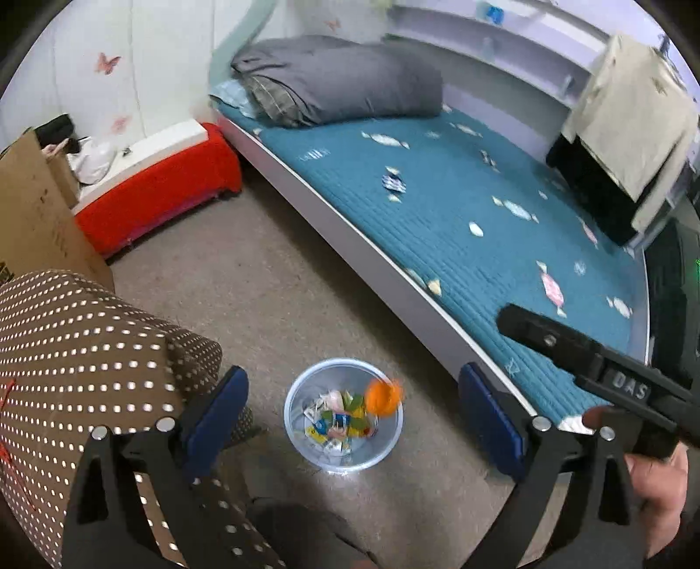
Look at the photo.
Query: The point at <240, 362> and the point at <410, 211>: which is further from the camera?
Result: the point at <240, 362>
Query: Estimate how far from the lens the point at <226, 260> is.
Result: 99.3 centimetres
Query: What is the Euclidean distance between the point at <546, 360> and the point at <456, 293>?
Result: 24.6 centimetres
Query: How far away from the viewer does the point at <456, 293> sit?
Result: 50.1 centimetres
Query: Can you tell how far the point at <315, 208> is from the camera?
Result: 70.6 centimetres
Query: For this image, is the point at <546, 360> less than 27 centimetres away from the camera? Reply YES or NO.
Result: NO
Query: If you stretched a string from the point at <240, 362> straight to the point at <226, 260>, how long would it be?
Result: 43.4 centimetres
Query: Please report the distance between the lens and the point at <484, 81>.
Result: 99.4 centimetres
